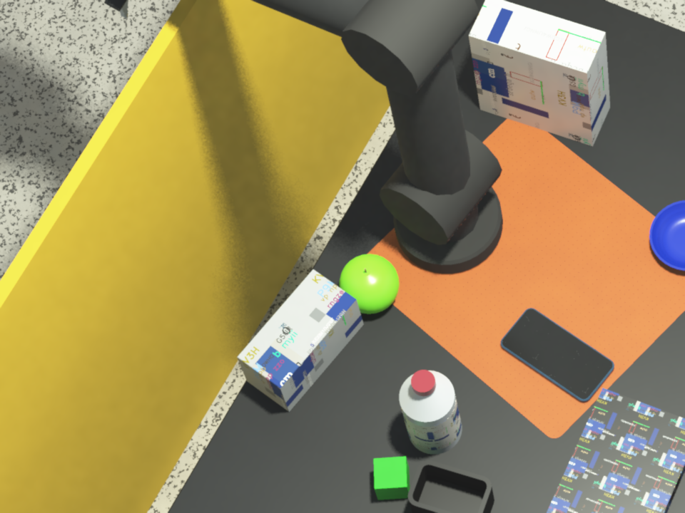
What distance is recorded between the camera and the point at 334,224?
4.09m

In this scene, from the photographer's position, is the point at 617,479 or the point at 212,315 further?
the point at 212,315

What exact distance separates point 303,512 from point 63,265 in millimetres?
443

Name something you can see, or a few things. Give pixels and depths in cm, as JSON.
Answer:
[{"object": "box", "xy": [541, 70], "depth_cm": 326.2}]

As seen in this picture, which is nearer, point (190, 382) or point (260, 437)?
point (260, 437)

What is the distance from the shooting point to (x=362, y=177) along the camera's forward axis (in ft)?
13.51

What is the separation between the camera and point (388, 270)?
328.5cm

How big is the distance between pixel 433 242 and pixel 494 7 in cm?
31.5

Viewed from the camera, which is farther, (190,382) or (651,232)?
(190,382)

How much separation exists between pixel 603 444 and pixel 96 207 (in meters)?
0.72

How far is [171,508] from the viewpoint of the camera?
127.82 inches

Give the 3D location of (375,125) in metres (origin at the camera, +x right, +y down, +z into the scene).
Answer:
(0.054, -0.214, 4.144)

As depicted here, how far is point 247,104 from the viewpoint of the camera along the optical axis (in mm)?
3608

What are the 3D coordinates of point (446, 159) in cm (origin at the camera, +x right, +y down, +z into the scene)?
(12.8, -11.9, 311.9)

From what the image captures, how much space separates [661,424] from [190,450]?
1.00 metres

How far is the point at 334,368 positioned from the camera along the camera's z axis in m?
3.30

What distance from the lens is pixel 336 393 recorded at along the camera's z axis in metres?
3.29

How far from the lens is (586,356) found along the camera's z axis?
325.6 cm
